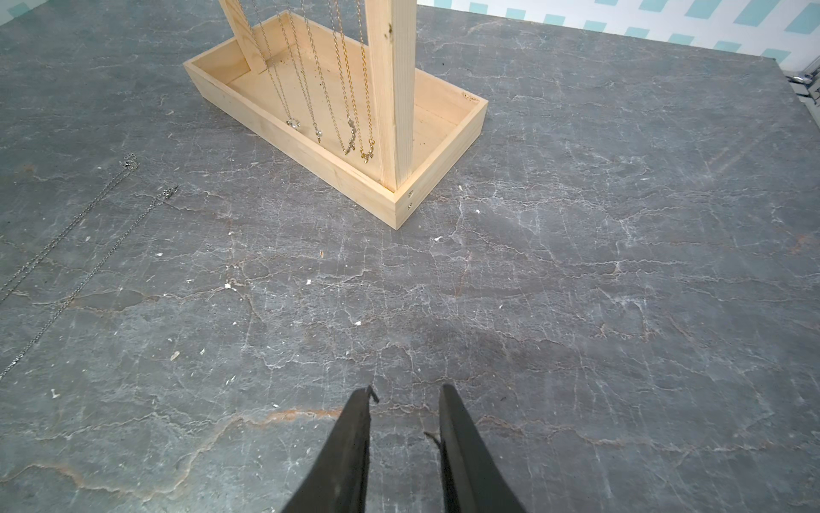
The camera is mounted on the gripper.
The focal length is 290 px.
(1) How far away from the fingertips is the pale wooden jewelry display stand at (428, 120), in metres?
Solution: 0.302 meters.
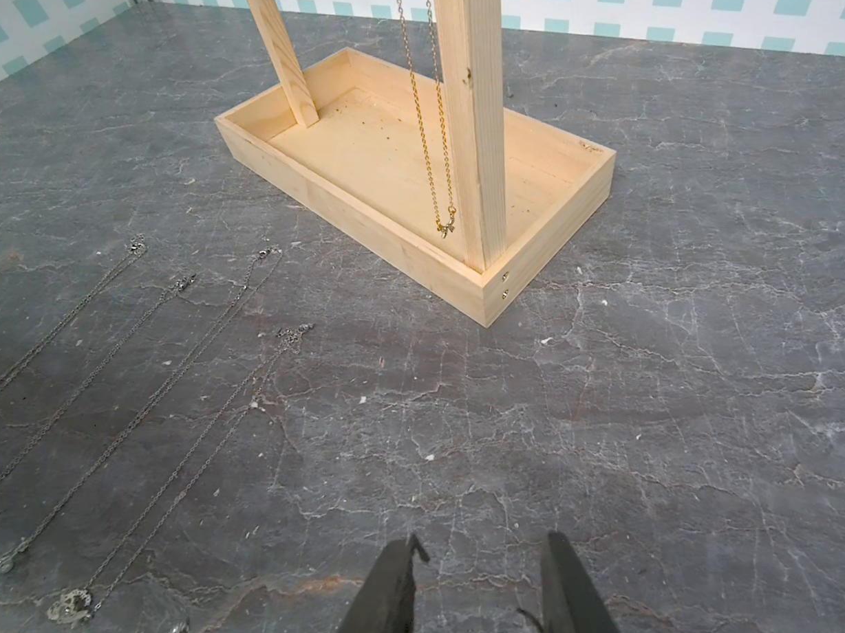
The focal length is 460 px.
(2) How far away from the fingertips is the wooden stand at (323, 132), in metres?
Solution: 0.431 meters.
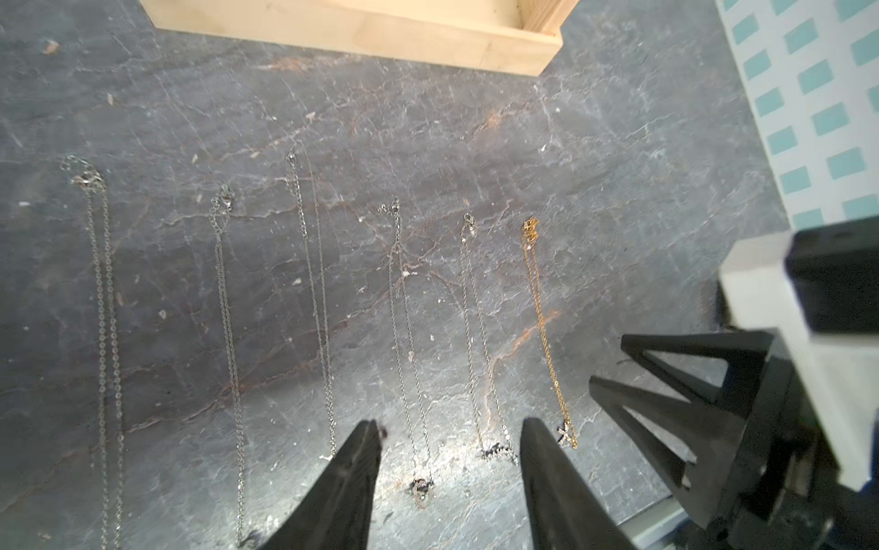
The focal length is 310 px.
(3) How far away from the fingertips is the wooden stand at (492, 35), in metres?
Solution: 0.274 meters.
